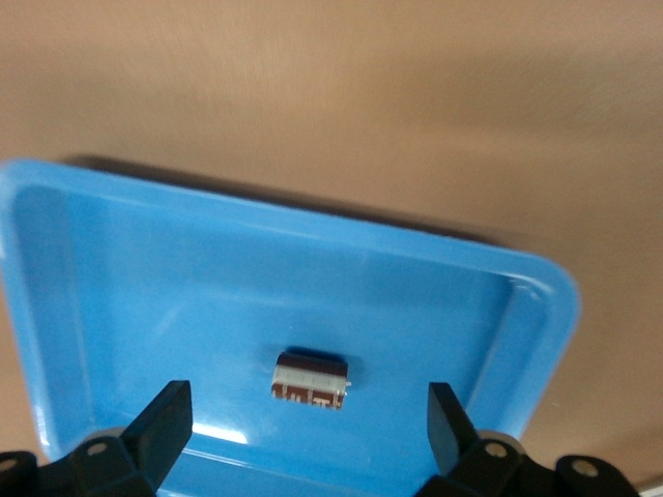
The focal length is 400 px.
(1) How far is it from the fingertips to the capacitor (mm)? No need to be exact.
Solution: 94
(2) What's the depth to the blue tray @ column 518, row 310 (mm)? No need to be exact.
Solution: 237
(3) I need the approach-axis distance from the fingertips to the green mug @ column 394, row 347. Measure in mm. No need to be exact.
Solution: No green mug in view.
